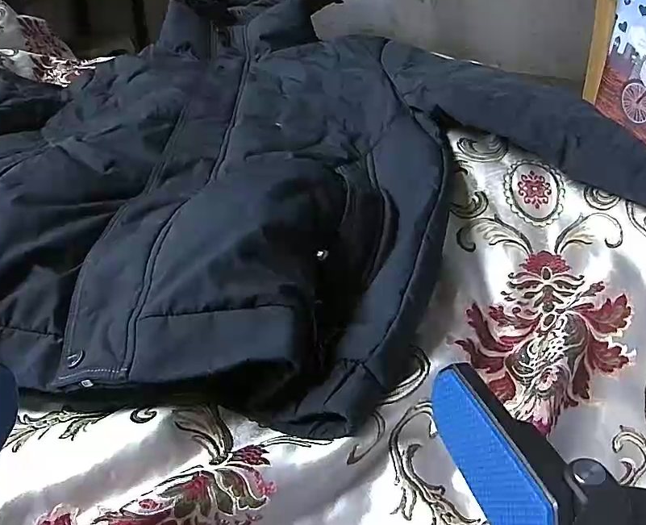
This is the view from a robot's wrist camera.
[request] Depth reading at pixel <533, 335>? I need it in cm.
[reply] roughly 33.1 cm
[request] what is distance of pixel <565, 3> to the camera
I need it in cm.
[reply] roughly 193.7 cm
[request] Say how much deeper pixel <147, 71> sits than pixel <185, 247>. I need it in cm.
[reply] roughly 32.8 cm
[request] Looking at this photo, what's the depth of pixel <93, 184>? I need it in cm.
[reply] roughly 37.2 cm
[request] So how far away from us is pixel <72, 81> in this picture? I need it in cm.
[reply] roughly 62.9 cm
